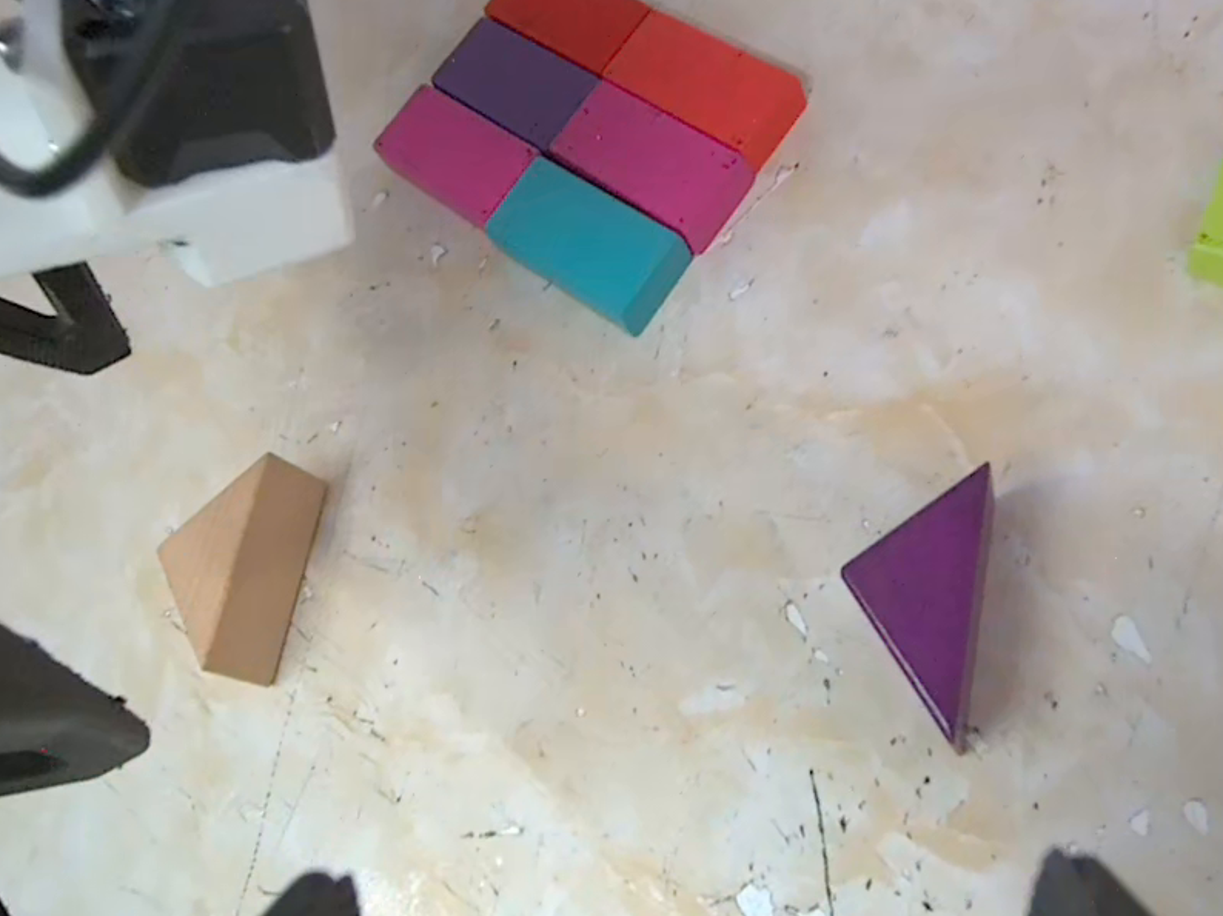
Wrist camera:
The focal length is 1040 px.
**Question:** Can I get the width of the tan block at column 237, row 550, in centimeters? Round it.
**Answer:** Approximately 4 cm.

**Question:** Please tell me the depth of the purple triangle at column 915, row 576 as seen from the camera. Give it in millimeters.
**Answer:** Approximately 230 mm.

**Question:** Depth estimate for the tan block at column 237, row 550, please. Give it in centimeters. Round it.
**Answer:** Approximately 29 cm.

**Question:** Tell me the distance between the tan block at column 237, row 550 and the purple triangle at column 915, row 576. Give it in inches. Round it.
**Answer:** Approximately 7 in.

